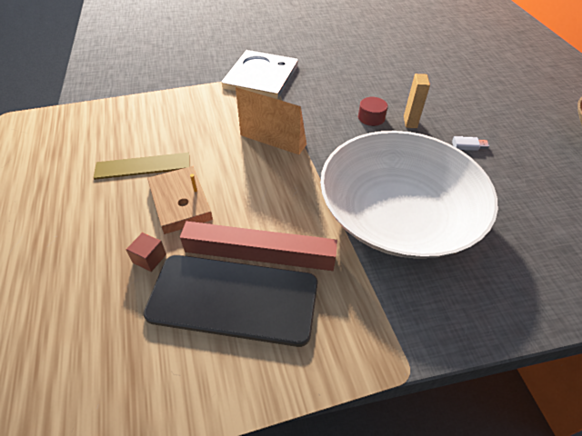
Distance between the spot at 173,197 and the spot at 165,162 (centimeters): 7.0 cm
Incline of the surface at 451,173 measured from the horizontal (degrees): 45 degrees
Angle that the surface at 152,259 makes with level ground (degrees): 89 degrees
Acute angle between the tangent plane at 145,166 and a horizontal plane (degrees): 1 degree
